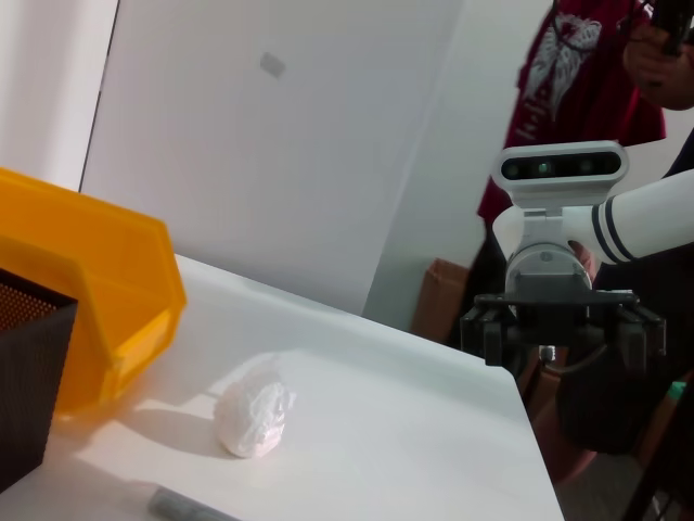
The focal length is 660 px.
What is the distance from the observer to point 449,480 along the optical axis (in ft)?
1.75

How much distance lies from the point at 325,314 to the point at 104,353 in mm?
416

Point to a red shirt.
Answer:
(581, 65)

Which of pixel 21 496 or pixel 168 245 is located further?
pixel 168 245

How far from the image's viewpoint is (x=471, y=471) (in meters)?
0.56

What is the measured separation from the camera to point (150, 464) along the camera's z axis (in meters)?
0.43

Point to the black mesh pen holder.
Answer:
[28,375]

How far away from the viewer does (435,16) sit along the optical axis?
77.5cm

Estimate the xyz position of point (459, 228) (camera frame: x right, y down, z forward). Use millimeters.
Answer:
(412, -122, 2282)

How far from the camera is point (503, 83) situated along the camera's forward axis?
83.85 inches

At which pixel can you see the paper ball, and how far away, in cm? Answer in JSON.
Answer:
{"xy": [253, 415], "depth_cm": 47.6}

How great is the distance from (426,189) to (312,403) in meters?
1.74

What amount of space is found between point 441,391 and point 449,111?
5.290 feet

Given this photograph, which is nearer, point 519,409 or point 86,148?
point 519,409

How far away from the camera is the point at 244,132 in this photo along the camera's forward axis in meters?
0.82

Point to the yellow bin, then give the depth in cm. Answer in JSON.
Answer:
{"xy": [104, 290], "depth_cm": 53.7}

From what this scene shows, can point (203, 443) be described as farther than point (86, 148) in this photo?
No

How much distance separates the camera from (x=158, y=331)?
50.3 cm

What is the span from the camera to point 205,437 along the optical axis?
0.48 meters

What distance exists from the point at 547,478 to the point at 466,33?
1.77m

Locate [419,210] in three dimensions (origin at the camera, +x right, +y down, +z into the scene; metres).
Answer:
(0.273, -0.185, 2.268)
